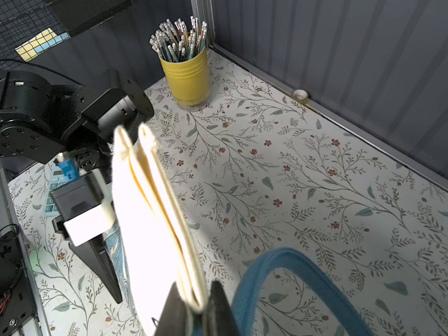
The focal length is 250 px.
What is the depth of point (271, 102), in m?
0.650
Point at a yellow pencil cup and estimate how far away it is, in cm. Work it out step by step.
Location: (187, 74)
Opposite edges: (169, 86), (209, 75)
Size in the image = √((209 - 169)² + (86 - 75)²) = 41 px
True size ≈ 10.2 cm
Depth = focal length · true size / size in the image = 250 · 10.2 / 41 = 62.2 cm
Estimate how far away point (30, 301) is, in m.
0.472
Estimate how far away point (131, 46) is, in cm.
71.8
